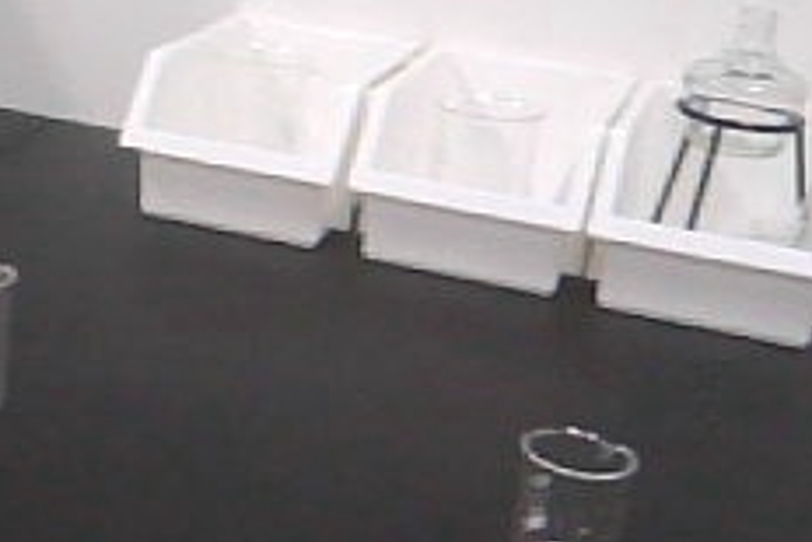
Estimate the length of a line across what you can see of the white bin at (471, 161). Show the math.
Real size ≈ 15.2 cm
Endpoints: (361, 139), (594, 187)
Apparent size = √((594 - 361)² + (187 - 139)²) = 238 px
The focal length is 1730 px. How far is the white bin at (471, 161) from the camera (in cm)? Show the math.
Depth = focal length × real size / apparent size = 1730 × 15.2 / 238 = 110.5 cm
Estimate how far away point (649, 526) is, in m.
0.826
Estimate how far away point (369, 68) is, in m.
1.312
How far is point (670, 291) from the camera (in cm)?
109.0
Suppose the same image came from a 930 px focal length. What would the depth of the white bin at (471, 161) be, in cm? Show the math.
Depth = focal length × real size / apparent size = 930 × 15.2 / 238 = 59.4 cm
